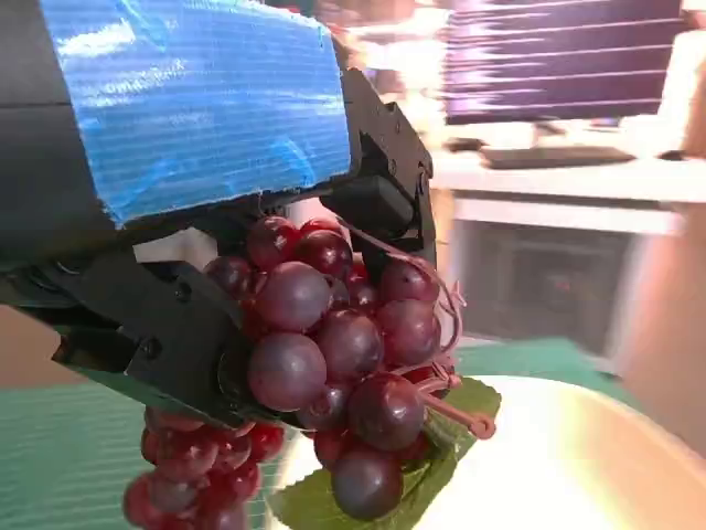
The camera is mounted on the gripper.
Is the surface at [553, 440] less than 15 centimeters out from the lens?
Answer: No
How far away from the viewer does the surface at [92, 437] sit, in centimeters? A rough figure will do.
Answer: 35 centimeters
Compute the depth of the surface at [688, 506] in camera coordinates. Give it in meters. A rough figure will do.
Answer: 0.23 meters
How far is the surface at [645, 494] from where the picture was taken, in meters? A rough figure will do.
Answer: 0.25 meters
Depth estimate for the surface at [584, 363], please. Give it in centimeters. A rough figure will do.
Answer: 42 centimeters
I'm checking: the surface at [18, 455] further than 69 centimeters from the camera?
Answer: No
